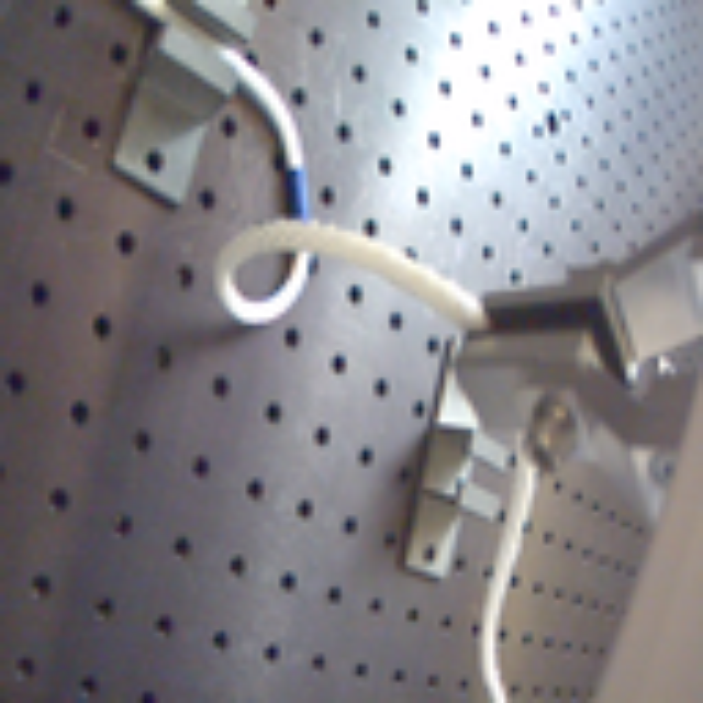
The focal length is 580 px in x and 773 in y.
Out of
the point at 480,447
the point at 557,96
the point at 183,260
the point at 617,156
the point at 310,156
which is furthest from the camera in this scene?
the point at 617,156

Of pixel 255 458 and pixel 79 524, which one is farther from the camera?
pixel 255 458

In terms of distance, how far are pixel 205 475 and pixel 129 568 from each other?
0.134ft

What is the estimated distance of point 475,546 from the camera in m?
0.30

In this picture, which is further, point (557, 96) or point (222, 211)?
point (557, 96)

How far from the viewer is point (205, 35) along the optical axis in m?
0.20

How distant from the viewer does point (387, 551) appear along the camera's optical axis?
26.6 cm

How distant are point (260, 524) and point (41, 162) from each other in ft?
0.44

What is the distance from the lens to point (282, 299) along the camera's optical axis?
228 millimetres

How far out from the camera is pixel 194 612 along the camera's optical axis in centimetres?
21.2

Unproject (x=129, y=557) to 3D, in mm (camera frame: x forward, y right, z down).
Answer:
(197, -84, 56)

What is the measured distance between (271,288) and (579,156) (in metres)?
0.24

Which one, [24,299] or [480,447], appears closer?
[24,299]

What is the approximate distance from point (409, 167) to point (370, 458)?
10.6 cm

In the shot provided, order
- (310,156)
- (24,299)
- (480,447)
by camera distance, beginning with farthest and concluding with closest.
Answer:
(480,447) → (310,156) → (24,299)

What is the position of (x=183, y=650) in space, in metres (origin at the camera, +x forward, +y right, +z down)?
(0.209, -0.068, 0.087)

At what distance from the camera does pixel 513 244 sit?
31.7cm

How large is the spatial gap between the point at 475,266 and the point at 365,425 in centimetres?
9.2

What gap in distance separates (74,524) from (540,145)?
297 mm

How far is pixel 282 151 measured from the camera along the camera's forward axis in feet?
0.77

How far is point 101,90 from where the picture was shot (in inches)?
7.44

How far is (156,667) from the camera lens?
0.663ft

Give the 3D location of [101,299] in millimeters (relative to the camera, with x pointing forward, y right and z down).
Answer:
(192, -91, -15)
